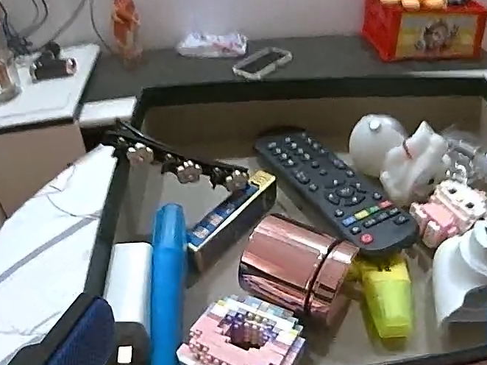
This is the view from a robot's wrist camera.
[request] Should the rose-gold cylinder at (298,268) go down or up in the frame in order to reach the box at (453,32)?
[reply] up
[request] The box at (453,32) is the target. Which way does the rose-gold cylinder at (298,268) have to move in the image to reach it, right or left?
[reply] right
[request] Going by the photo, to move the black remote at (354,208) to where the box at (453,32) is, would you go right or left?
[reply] right
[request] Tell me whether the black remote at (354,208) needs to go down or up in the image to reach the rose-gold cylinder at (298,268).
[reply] down
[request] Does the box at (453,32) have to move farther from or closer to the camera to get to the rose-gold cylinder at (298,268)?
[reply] closer
